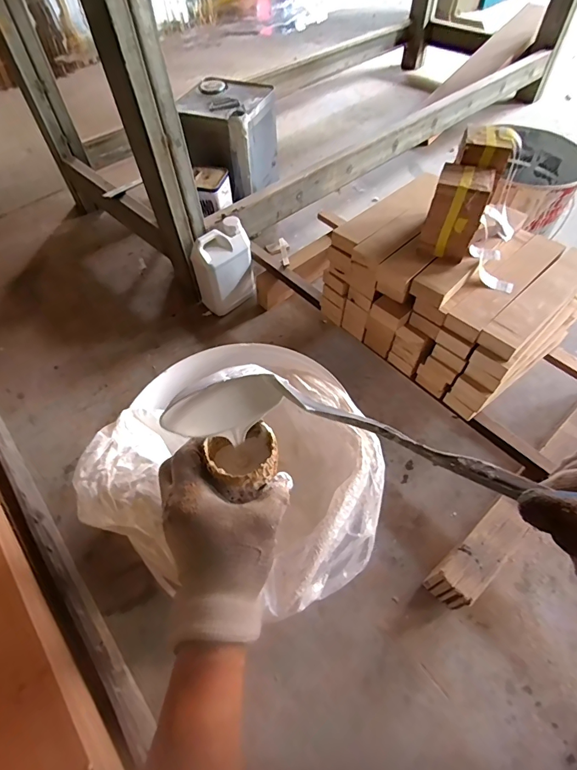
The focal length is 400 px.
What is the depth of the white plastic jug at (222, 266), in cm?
102.8
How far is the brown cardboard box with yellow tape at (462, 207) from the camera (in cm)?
67.8
